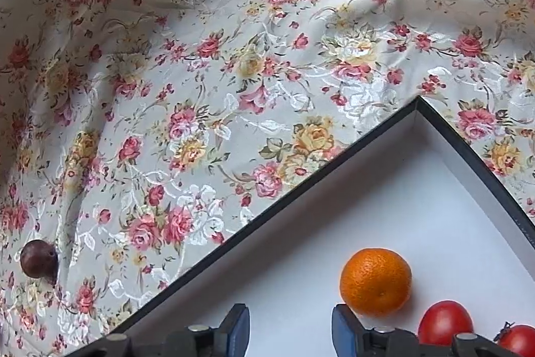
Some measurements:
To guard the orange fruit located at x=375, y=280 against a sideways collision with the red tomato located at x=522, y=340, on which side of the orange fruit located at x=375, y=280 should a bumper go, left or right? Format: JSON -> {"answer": "right"}
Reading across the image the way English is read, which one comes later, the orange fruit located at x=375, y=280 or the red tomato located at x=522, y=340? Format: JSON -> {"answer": "the red tomato"}
